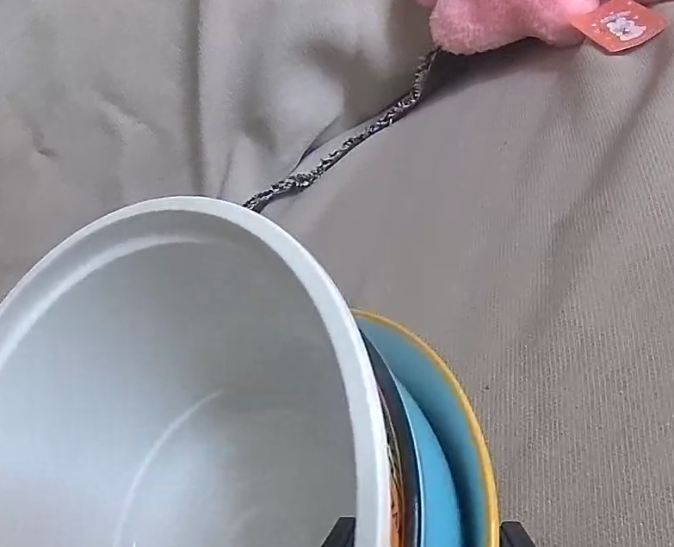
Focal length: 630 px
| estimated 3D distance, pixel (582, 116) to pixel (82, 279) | 240 mm. |
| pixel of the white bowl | (142, 422) |
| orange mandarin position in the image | Orange mandarin not found. |
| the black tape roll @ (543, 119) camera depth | Not in this picture. |
